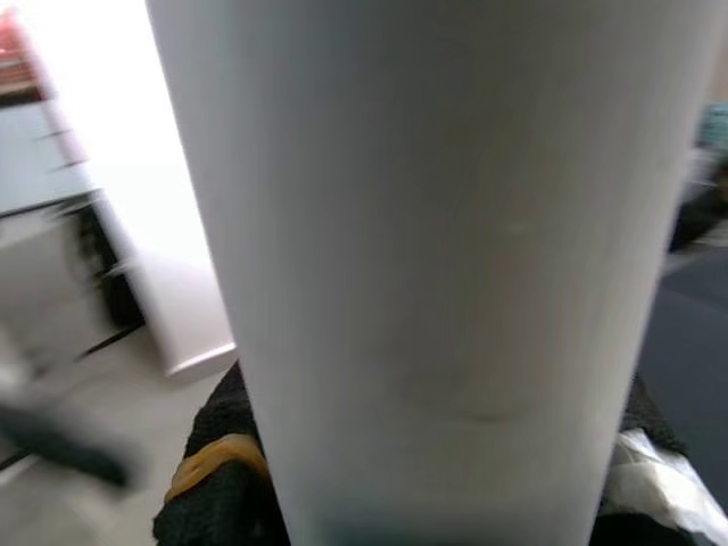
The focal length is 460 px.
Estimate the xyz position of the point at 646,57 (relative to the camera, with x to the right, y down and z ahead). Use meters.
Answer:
(0.025, -0.019, 0.040)

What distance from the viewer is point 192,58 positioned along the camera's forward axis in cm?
4.4

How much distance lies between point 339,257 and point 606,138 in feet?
0.091

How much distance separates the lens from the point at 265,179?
0.045 meters

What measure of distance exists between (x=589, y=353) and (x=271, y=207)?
1.55 inches

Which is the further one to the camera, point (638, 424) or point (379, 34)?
point (638, 424)

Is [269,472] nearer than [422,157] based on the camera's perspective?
No

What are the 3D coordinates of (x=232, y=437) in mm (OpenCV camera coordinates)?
(-19, 23, 63)

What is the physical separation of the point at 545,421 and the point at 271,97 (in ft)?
0.156

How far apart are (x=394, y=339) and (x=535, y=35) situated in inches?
1.23

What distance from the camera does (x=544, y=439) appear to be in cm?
5.5

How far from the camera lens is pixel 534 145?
41mm

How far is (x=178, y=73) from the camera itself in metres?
0.047

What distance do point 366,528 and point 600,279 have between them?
0.043 meters

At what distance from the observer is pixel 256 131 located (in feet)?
0.142

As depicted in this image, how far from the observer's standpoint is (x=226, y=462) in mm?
61

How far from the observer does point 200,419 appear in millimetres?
67

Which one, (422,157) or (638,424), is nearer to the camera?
(422,157)

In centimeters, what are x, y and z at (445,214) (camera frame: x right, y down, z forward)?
(0.8, -0.5, 4.3)

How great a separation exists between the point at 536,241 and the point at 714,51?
24 millimetres

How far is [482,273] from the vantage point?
45 millimetres
